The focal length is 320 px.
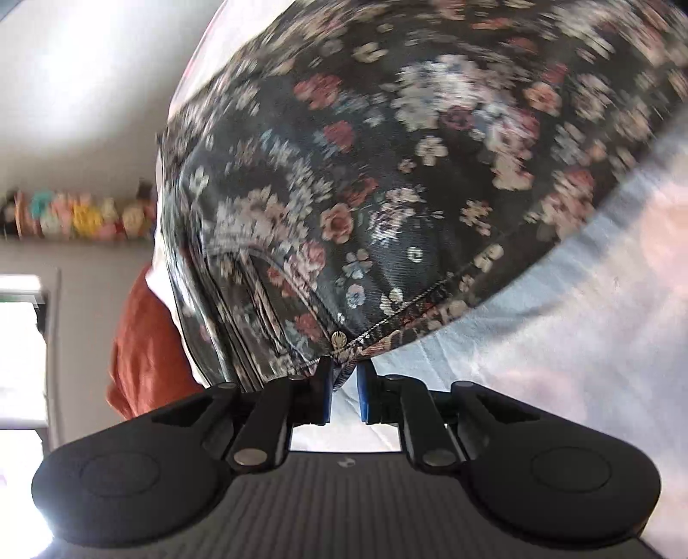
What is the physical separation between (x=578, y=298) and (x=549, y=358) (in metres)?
0.040

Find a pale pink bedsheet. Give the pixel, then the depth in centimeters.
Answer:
[580, 323], 14.9 centimeters

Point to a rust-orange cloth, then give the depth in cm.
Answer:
[146, 344], 32.8 cm

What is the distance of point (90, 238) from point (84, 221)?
0.159 m

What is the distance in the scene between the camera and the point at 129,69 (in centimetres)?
109.2

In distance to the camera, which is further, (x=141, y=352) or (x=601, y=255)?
(x=141, y=352)

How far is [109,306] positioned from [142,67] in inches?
50.28

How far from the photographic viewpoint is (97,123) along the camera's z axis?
1179 millimetres

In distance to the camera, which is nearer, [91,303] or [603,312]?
[603,312]

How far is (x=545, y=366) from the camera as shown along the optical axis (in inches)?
6.43

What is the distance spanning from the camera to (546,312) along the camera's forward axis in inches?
6.50

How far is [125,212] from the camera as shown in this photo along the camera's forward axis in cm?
150.2

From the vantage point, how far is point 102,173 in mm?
1392

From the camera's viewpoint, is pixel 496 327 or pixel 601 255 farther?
pixel 496 327

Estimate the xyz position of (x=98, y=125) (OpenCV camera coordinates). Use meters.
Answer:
(-1.371, -0.888, 1.193)

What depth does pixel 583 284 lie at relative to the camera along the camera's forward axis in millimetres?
148

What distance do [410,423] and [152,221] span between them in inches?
77.61

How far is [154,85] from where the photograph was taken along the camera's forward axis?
49.21 inches

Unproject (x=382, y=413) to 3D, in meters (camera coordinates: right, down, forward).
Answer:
(0.012, 0.040, 0.094)

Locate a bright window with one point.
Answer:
(17, 344)
